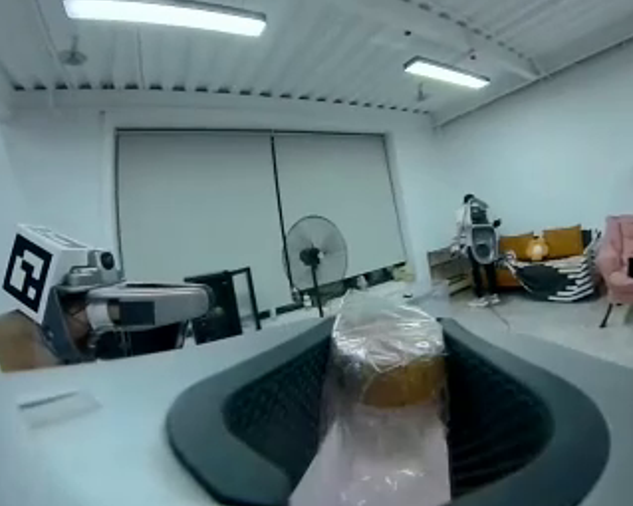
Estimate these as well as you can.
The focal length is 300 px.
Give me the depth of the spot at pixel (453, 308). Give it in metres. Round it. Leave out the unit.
3.6
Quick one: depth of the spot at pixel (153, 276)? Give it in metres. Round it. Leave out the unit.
3.3
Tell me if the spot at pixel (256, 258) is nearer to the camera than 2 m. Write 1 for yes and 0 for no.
0
